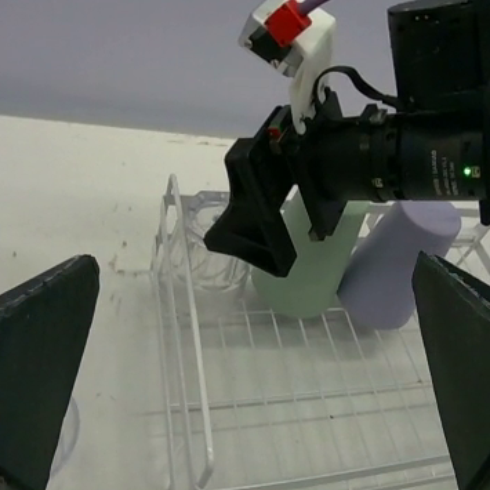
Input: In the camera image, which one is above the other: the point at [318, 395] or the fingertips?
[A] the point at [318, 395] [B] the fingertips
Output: B
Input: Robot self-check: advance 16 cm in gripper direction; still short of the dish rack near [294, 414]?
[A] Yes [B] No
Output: B
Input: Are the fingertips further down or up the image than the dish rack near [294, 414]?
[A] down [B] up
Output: B
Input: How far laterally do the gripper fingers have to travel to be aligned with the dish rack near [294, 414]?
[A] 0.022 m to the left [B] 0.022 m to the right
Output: B
